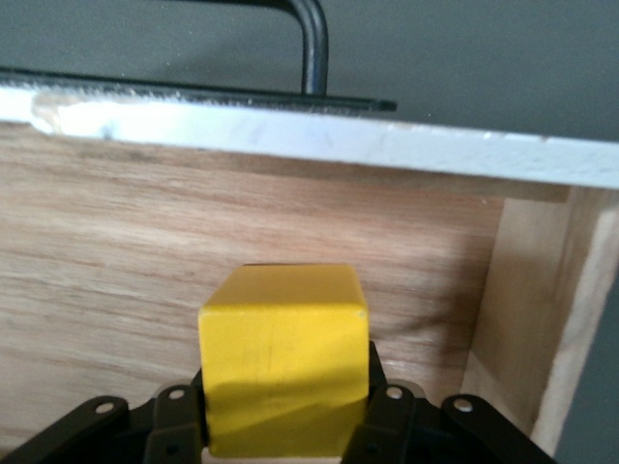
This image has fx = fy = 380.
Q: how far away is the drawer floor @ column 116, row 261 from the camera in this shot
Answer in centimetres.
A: around 16.6 centimetres
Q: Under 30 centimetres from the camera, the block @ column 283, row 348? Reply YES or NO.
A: YES
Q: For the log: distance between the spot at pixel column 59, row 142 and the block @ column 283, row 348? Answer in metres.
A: around 0.126 metres
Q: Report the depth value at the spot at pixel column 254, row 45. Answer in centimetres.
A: around 23.3 centimetres
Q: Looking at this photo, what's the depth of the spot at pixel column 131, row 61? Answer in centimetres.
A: around 23.8 centimetres
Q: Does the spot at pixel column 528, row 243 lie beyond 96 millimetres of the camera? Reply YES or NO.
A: YES
